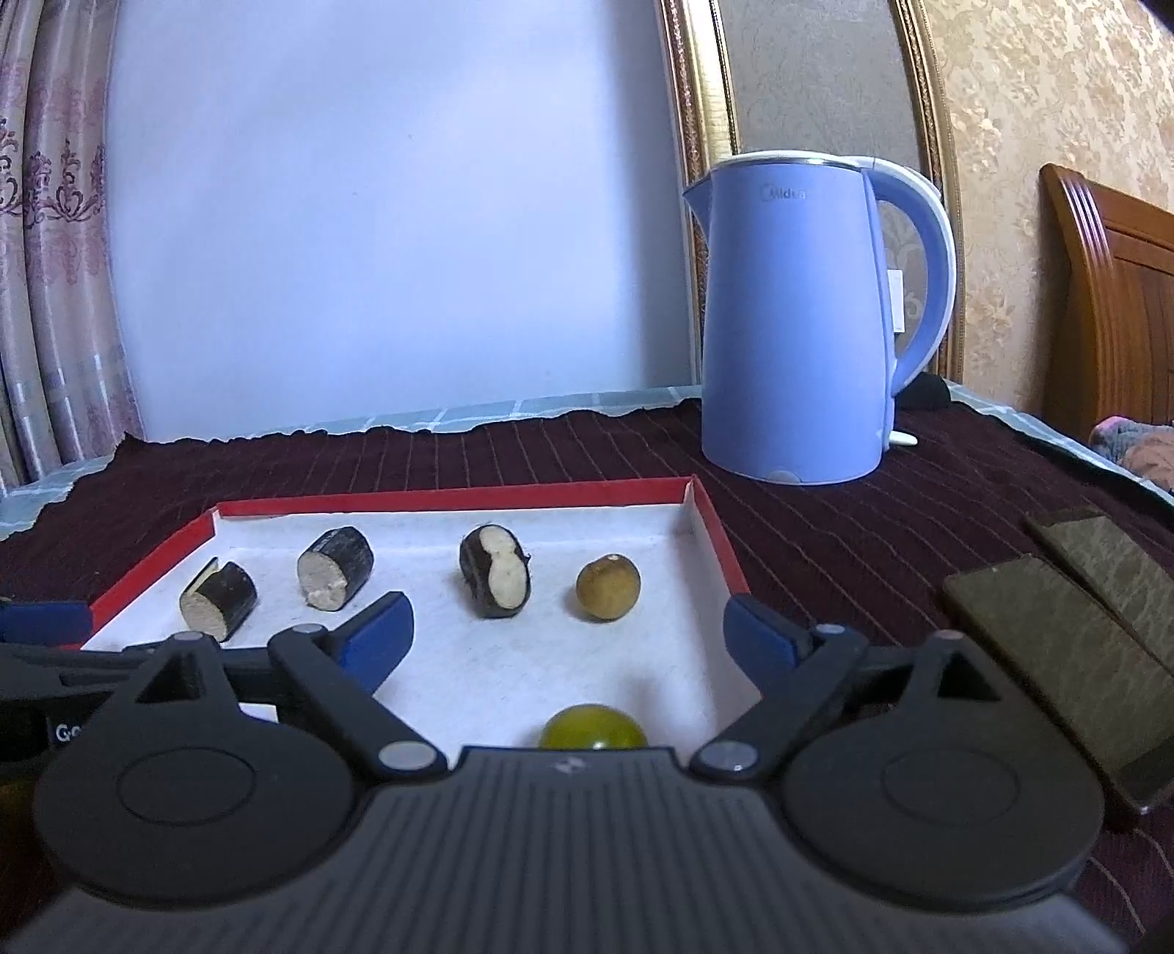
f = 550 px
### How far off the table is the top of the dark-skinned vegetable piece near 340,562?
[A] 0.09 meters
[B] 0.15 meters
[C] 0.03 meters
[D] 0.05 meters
[C] 0.03 meters

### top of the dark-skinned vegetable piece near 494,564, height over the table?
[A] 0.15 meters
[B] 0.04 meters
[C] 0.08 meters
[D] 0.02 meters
[B] 0.04 meters

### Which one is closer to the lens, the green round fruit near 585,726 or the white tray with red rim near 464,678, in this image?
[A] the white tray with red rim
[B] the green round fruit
[B] the green round fruit

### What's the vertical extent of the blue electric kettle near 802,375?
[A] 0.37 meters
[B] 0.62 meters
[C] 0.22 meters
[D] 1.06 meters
[C] 0.22 meters

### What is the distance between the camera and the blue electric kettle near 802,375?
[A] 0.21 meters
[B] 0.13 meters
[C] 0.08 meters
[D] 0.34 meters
[D] 0.34 meters

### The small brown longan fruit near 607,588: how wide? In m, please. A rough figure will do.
0.03 meters

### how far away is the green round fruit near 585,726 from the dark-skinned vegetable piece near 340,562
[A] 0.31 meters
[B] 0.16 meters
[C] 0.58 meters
[B] 0.16 meters

